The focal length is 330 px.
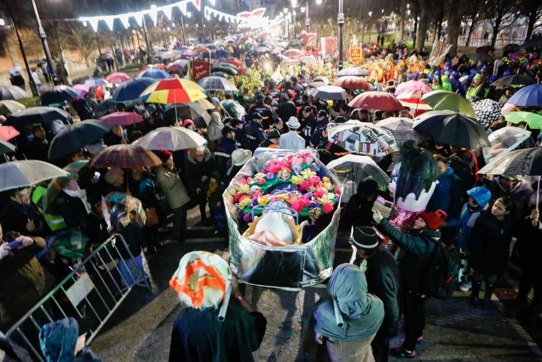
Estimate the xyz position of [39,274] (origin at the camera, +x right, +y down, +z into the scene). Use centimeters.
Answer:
(-254, 102, 363)

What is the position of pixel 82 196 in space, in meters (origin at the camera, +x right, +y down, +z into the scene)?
(-2.73, 0.22, 4.80)

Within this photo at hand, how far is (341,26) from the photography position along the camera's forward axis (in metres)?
13.9

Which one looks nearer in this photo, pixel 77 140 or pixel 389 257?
pixel 389 257

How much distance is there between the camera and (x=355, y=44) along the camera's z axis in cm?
2347

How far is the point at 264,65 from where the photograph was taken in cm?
2164

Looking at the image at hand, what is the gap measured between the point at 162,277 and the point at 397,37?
52294mm

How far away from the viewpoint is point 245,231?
4211mm

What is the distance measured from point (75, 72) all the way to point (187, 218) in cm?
3330

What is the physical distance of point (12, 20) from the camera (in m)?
20.3

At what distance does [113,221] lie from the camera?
461 centimetres

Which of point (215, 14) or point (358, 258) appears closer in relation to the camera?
point (358, 258)

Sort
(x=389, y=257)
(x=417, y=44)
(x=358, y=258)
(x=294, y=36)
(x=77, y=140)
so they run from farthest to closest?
(x=294, y=36)
(x=417, y=44)
(x=77, y=140)
(x=358, y=258)
(x=389, y=257)

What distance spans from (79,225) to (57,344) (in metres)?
3.02

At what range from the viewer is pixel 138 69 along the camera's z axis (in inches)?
1462

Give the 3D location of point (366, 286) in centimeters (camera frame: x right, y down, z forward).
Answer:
(68, 76, 237)

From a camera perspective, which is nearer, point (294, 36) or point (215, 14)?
point (215, 14)

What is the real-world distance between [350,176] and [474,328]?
2573 mm

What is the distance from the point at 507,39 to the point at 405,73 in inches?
952

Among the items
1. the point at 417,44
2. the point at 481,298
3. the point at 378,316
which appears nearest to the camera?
the point at 378,316

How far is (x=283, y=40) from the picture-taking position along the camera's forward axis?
4762 centimetres

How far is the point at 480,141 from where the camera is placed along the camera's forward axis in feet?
16.0

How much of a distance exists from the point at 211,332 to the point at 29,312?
2.08m
